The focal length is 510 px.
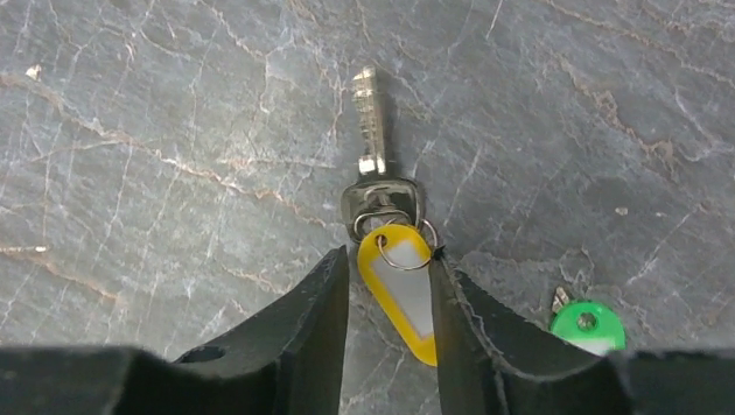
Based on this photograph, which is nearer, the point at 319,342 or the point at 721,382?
the point at 721,382

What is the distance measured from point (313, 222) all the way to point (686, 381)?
0.13m

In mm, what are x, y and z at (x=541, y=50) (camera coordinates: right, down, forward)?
(53, -48, 150)

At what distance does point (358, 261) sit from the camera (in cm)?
15.0

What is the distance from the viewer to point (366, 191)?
153 millimetres

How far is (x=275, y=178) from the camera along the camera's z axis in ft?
0.52

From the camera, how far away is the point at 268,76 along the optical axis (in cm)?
15.7

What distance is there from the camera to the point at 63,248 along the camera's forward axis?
0.543 ft

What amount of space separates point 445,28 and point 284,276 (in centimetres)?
9.2

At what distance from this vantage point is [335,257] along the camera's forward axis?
136 mm

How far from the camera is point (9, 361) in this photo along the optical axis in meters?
0.04

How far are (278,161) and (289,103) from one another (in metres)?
0.02

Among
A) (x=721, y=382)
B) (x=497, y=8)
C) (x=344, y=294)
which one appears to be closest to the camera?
(x=721, y=382)

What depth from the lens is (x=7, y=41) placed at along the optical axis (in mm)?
163

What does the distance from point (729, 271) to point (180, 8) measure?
18.9 centimetres

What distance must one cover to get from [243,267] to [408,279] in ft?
0.17

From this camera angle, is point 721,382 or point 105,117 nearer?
point 721,382

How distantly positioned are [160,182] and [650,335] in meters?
0.16

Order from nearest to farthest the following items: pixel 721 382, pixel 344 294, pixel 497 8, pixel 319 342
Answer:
pixel 721 382 < pixel 319 342 < pixel 344 294 < pixel 497 8

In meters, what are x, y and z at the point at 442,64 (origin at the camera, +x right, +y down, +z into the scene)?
(0.023, -0.044, 0.153)

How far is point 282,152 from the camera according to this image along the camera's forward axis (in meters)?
0.16

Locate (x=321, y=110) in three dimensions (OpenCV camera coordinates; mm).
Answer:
(-14, -30, 157)
